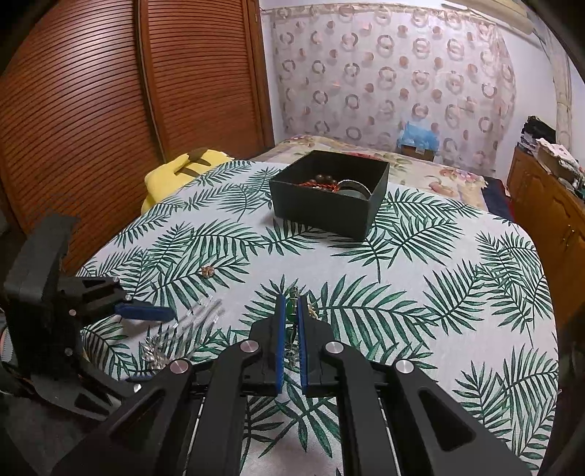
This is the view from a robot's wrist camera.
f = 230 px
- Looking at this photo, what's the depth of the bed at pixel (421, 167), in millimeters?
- Approx. 1088 millimeters.
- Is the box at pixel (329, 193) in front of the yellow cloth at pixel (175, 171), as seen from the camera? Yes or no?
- Yes.
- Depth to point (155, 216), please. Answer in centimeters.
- Approx. 36.1 centimeters.
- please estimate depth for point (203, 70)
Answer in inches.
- Approx. 31.1 inches.
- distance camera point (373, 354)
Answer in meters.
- Approx. 0.157 meters.
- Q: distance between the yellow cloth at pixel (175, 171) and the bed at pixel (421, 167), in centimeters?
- Approx. 123.8 centimeters.
